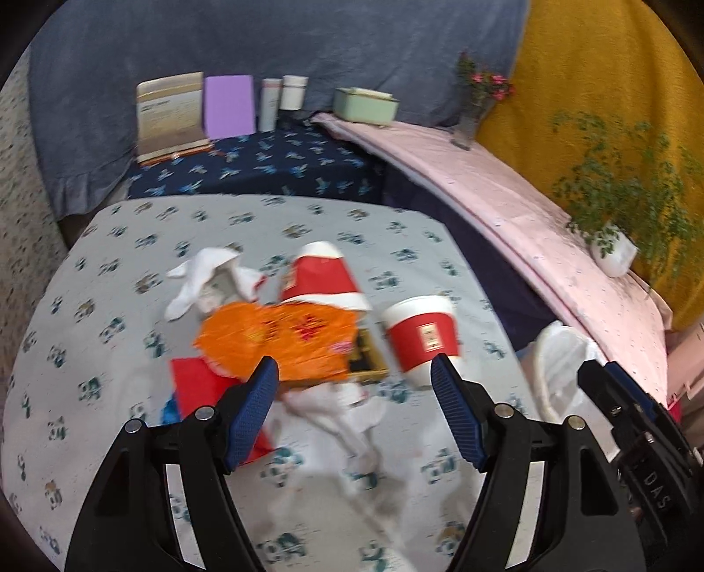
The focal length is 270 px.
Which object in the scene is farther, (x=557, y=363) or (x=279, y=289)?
(x=557, y=363)

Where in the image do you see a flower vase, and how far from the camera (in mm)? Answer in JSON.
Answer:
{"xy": [473, 110], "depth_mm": 866}

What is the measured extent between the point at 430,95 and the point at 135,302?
1.239m

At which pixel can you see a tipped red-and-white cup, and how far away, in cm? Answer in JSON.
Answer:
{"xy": [323, 276], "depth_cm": 27.4}

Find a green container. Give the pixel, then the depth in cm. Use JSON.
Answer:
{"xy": [362, 103], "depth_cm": 72.6}

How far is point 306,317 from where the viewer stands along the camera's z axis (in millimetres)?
220

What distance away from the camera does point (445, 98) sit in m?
0.954

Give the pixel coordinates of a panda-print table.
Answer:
(110,273)

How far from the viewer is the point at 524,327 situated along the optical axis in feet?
1.900

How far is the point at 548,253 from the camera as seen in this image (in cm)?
47.9

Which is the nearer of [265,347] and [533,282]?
[265,347]

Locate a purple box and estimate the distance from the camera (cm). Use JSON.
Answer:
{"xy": [229, 105], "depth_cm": 64.4}

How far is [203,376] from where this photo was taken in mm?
171

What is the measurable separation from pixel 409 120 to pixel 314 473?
1.248 metres

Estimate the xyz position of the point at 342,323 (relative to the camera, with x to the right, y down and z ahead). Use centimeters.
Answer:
(-0.9, 3.0, 21.3)

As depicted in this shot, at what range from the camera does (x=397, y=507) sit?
16.5 centimetres

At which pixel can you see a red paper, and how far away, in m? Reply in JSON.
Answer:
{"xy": [198, 387], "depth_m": 0.164}

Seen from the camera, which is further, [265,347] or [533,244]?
[533,244]

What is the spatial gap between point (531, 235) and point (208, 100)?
96.8 cm

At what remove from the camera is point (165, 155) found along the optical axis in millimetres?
520

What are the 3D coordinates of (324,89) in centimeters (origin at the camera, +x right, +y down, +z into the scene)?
(-10.4, -70.0, 78.1)

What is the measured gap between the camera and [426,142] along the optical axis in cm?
83.8

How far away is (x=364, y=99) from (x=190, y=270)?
0.775 m
